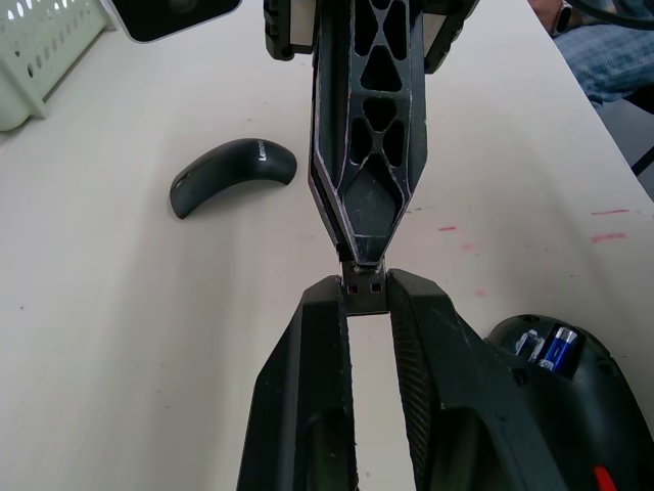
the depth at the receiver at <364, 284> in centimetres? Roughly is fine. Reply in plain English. The image puts the receiver at <364, 284> at a depth of 10 cm.
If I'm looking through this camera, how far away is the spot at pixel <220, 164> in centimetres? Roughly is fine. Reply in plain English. Along the camera's viewing axis, the spot at pixel <220, 164> is 33 cm out.
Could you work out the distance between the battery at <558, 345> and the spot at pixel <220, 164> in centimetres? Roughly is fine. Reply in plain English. The distance from the battery at <558, 345> to the spot at pixel <220, 164> is 27 cm.
